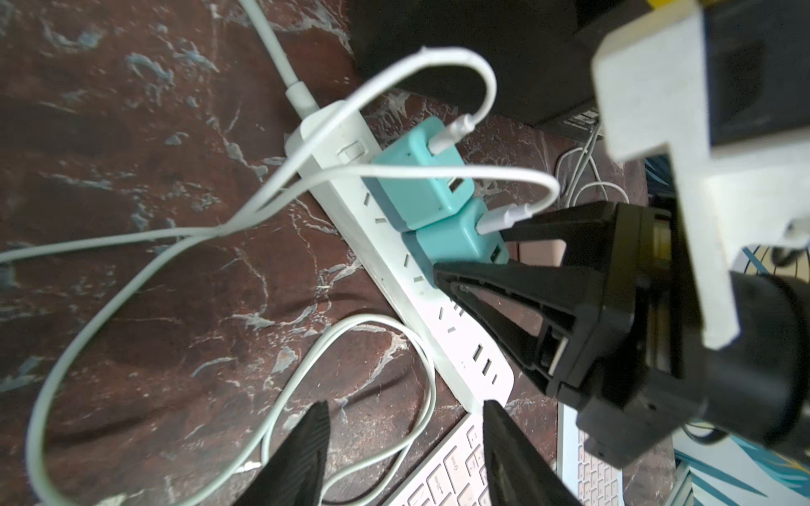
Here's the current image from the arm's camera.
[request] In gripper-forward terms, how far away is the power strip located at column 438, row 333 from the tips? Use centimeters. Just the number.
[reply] 8.2
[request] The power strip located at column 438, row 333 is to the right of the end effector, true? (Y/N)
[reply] Y
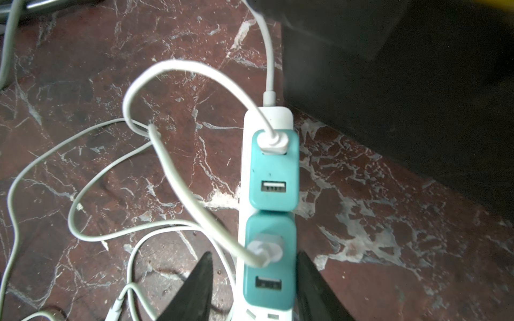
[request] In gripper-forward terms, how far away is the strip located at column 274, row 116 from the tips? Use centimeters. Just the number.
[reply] 8.1
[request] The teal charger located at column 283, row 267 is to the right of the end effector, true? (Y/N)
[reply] Y
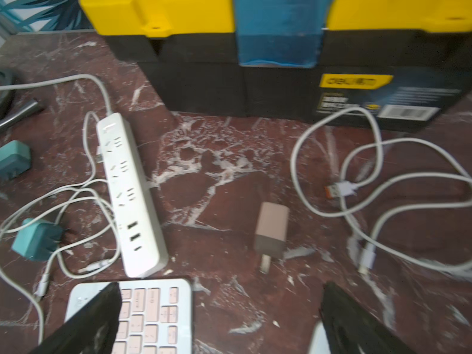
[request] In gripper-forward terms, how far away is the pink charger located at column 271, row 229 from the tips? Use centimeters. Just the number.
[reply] 8.6
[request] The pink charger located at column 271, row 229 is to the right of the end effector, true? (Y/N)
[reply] Y
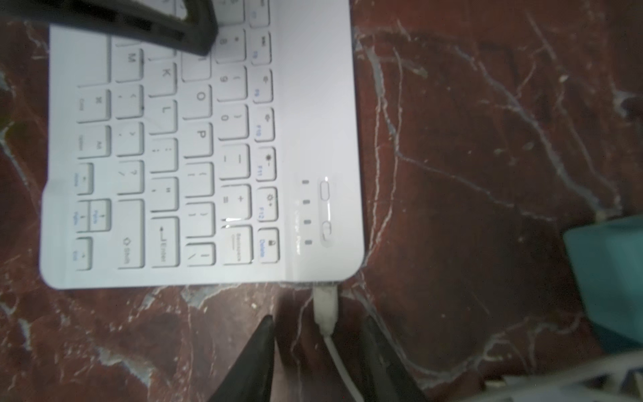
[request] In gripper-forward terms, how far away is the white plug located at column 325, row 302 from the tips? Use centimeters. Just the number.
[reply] 0.6
